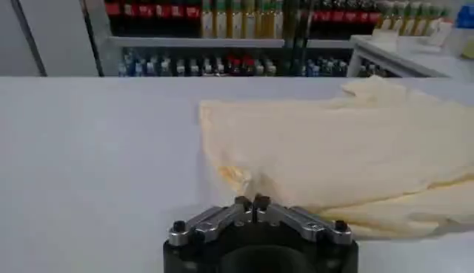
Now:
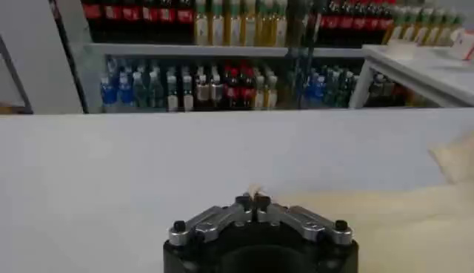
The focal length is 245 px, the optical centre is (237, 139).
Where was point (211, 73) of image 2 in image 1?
[216, 63]
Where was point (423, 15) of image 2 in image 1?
[411, 8]
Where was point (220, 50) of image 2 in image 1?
[224, 42]
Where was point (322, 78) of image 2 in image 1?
[317, 68]
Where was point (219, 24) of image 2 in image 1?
[222, 19]
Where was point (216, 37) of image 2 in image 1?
[220, 31]
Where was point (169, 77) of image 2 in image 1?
[179, 67]
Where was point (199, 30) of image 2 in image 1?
[205, 24]
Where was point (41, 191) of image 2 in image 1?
[95, 115]
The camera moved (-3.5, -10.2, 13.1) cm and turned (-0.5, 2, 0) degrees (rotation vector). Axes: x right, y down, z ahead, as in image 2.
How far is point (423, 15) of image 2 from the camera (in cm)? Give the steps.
In image 1: (411, 8)
Lens distortion: small
Without the rotation = (411, 8) rotated by (0.5, -2, 0) degrees = (399, 8)
Disparity in x = 399 - 423 = -24 px
Pixels from centre = 399 - 237 = 162 px
Depth = (focal length * move right - pixels from centre * move ahead) / disparity = (245 * (-3.5) - 162 * 13.1) / (-24) = (-857.5 - 2122.2) / (-24) = -2979.7 / (-24) = 124.2 cm
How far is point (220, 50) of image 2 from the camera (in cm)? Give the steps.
In image 1: (224, 42)
Lens distortion: small
Without the rotation = (224, 42) rotated by (0.5, -2, 0) degrees = (215, 39)
Disparity in y = 39 - 50 = -11 px
Pixels from centre = 39 - 139 = -100 px
Depth = (focal length * move down - pixels from centre * move ahead) / disparity = (245 * (-10.2) - (-100) * 13.1) / (-11) = (-2499 - (-1310)) / (-11) = -1189 / (-11) = 108.1 cm
